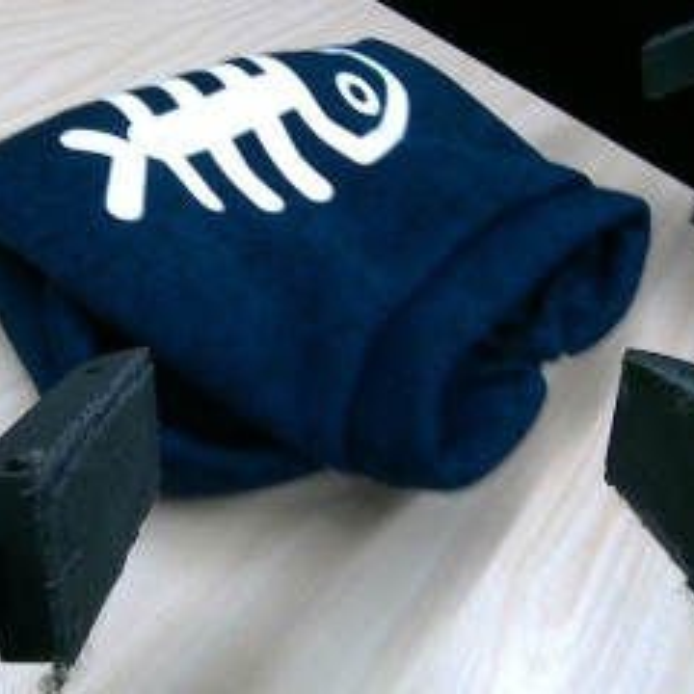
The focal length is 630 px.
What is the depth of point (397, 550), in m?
0.180
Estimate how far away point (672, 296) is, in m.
0.299
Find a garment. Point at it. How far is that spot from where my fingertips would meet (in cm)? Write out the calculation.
Where the fingertips would meet: at (383, 388), depth ≈ 11.4 cm
Garment: at (281, 218), depth ≈ 19.9 cm
Forward = object depth - fingertip depth = 19.9 - 11.4 = 8.5 cm
Right of the fingertips ≈ -2.5 cm
Down from the fingertips ≈ -4.8 cm
Straight-line distance = sqrt(forward^2 + right^2 + down^2) = sqrt(8.5^2 + (-2.5)^2 + (-4.8)^2) = 10.1 cm
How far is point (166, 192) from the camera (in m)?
0.182
